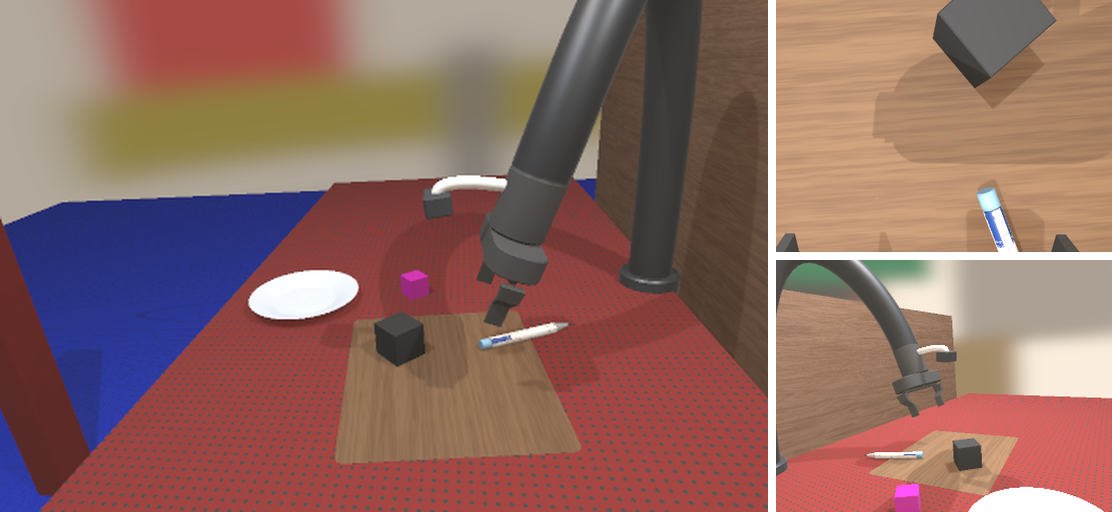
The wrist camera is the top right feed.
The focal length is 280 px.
Of the cube at x=990, y=22 and the point at x=1110, y=107, nearest the camera position is the cube at x=990, y=22.
From where the picture was taken, the point at x=1070, y=134 is about 22.7 cm away.
The range from the camera to the point at x=971, y=25 is 17.0 cm.
The point at x=991, y=207 appears at a camera distance of 20.6 cm.
Seen from the camera, the point at x=930, y=88 lies at a depth of 21.6 cm.
Measured point to point, the point at x=867, y=237 and the cube at x=990, y=22 are 17.6 cm apart.
The actual distance between the point at x=1110, y=107 and the point at x=1070, y=134 is close to 3.5 cm.
